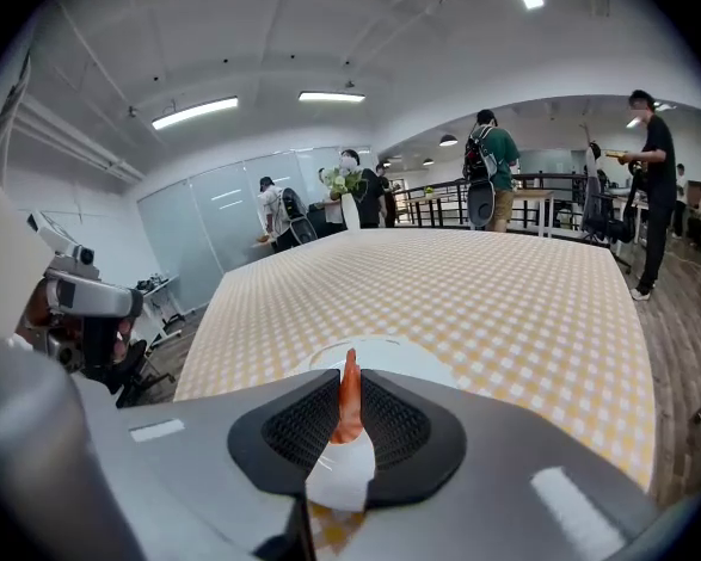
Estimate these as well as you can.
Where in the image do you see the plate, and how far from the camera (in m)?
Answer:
(381,355), 0.2m
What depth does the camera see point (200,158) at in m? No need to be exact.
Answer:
2.3m.
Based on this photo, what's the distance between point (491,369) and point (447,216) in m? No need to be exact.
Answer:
4.8m.
